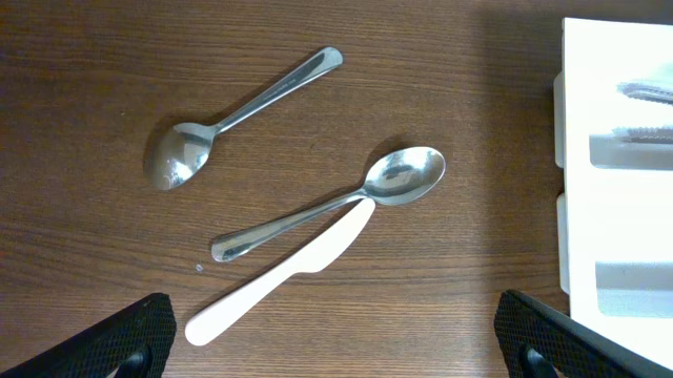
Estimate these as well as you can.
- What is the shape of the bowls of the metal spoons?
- Oval and concave
- Does the stainless steel spoon at (248, 108) fall at a range of less than 40 cm from the camera? True or false?
- true
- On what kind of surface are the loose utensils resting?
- A dark brown wood-grain surface
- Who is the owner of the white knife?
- The owner of the white knife cannot be determined from the photo.
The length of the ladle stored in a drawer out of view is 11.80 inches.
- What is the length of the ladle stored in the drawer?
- The length of the ladle is 11.80 inches.
